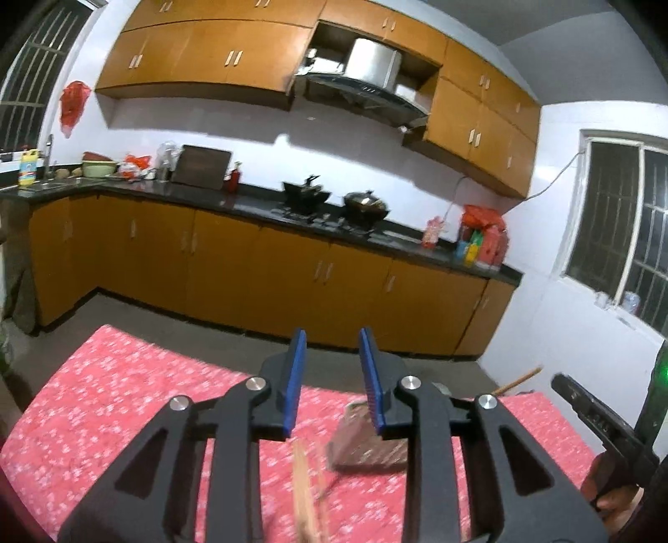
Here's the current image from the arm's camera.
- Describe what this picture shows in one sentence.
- A wide-angle view of a kitchen with brown cabinets, a dark countertop and a stove, seen past black gripper jaws with blue tips above a table covered in a red and white patterned cloth.
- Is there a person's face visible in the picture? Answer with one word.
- No
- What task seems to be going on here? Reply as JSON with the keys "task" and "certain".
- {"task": "handling items on a cloth-covered table in a kitchen with grippers", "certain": false}
- how far away is the point at [446, 323] from the camera in this shot
Round it. Reply in plain English.
- That's 6 feet.
